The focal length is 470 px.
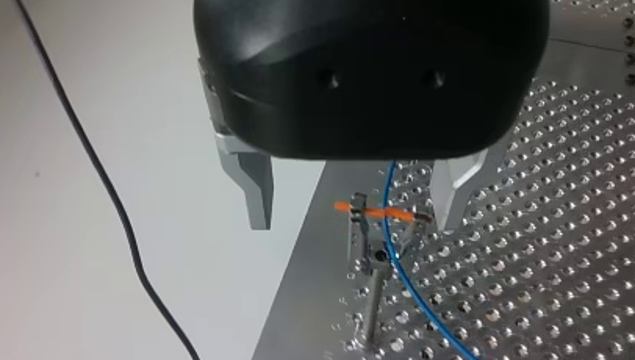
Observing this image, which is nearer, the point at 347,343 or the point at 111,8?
the point at 347,343

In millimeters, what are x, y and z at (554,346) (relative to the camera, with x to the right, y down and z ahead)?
(161, 113, 320)

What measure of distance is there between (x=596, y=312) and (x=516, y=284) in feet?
0.181

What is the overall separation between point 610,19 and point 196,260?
499 millimetres

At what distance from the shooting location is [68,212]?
1.342ft

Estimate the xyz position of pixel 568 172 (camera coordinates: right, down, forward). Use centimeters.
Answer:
(21.3, -0.6, 40.4)

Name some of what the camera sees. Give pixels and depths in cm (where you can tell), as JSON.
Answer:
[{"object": "clip", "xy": [363, 219], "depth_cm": 20.5}, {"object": "cable", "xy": [419, 304]}]

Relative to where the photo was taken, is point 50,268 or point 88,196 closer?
point 50,268

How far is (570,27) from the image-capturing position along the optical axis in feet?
1.692

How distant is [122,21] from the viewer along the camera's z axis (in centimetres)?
57.1

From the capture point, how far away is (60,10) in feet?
1.906

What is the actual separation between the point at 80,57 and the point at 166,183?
216 millimetres

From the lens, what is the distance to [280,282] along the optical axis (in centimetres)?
35.4

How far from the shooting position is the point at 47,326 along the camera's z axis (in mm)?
351

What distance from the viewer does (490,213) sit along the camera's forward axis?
1.257ft

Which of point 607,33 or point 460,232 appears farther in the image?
point 607,33

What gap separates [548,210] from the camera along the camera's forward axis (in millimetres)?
383

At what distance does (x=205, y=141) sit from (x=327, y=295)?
0.643ft
